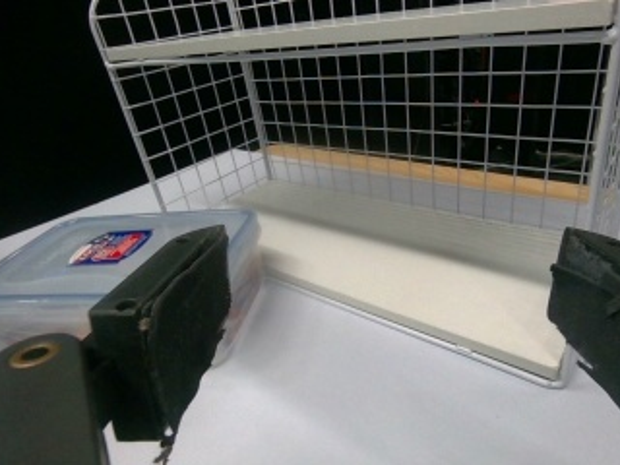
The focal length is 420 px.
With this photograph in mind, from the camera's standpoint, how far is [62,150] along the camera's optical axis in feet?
2.27

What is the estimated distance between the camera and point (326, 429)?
0.782 ft

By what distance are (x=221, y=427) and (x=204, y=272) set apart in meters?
0.20

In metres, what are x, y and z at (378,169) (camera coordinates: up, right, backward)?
(0.082, 0.090, -0.541)

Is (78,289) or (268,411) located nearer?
(268,411)

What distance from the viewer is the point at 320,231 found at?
0.42m

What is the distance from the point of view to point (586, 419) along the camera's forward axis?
21.1 centimetres

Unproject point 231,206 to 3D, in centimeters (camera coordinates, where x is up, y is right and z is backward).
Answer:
(3.1, -9.2, -51.3)

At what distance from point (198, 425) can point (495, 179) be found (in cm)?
39.1

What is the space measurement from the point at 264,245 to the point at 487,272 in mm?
208

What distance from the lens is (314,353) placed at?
0.29 m

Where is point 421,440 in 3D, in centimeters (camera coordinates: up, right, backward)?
(-11.2, 6.0, -22.0)

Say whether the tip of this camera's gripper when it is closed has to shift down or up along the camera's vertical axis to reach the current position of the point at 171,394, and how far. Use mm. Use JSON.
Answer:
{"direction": "down", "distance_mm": 21}

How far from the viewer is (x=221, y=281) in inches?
3.73

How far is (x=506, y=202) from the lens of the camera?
0.41 m

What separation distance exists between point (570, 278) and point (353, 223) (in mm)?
337

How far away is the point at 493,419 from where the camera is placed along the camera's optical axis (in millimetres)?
223

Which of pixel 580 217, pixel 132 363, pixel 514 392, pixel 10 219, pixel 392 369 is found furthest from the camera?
pixel 10 219

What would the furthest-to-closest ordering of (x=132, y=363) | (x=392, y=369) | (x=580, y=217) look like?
(x=580, y=217) → (x=392, y=369) → (x=132, y=363)

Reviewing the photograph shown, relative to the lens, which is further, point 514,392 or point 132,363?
point 514,392

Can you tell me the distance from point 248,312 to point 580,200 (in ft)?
1.11

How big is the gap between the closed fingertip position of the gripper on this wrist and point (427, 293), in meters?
0.21

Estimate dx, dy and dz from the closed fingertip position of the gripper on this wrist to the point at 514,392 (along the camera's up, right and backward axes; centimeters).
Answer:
(-8.7, 10.0, -12.3)

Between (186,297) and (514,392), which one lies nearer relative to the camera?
(186,297)

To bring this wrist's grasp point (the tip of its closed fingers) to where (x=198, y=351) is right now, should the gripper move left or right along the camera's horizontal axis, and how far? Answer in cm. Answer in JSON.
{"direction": "left", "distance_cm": 4.0}

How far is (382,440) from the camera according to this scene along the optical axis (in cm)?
22.5

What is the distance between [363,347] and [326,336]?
30 mm
